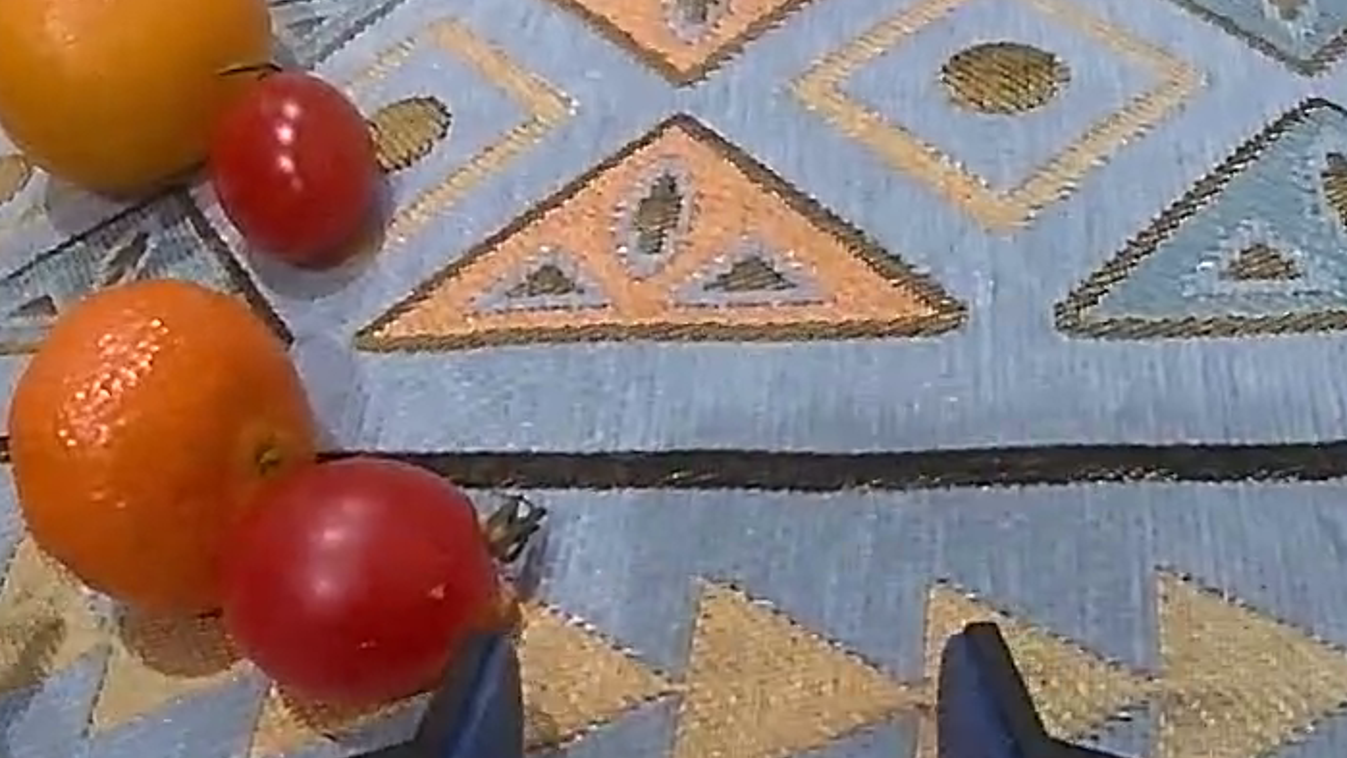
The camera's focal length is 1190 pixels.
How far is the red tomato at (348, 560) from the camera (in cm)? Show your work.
True size ≈ 2.8 cm
Opposite edges: (313, 464), (400, 697)
Apparent size = √((400 - 313)² + (697 - 464)²) = 249 px
Distance from the camera = focal length × true size / apparent size = 1190 × 2.8 / 249 = 13.4 cm
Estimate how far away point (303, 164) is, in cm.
17.2
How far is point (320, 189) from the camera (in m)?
0.17
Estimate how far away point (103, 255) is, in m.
0.20
